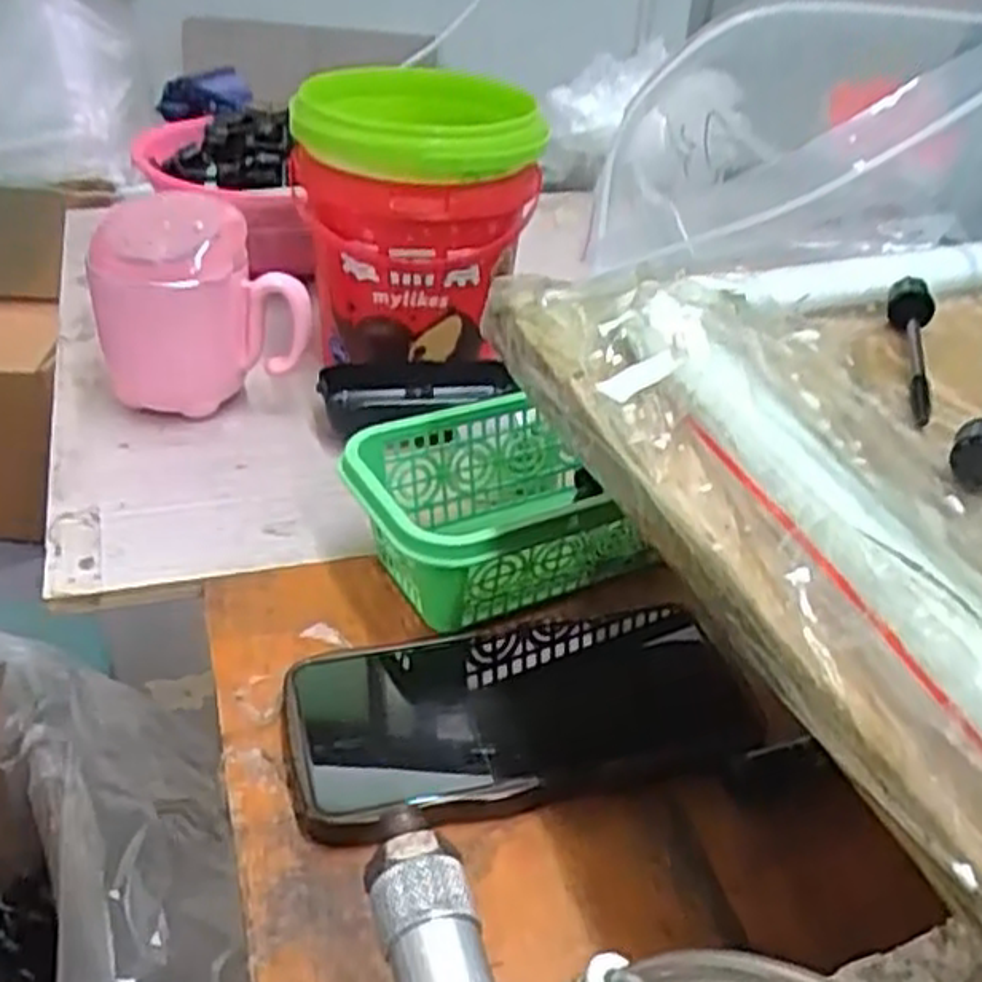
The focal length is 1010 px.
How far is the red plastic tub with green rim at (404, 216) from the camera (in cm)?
58.3
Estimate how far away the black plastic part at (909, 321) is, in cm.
33.1
